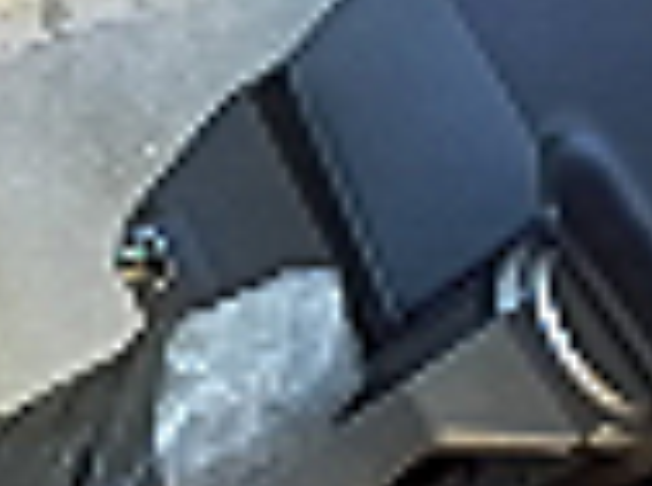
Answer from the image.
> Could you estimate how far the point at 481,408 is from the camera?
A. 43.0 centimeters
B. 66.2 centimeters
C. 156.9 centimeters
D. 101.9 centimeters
A.
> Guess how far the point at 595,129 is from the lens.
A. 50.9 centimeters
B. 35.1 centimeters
A.
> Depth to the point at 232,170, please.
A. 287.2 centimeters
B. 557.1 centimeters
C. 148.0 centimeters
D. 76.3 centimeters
D.
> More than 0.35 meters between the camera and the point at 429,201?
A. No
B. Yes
B.
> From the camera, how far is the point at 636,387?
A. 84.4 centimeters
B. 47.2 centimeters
B.
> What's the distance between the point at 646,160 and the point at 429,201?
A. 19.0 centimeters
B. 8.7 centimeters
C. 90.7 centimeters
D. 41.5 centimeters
A.
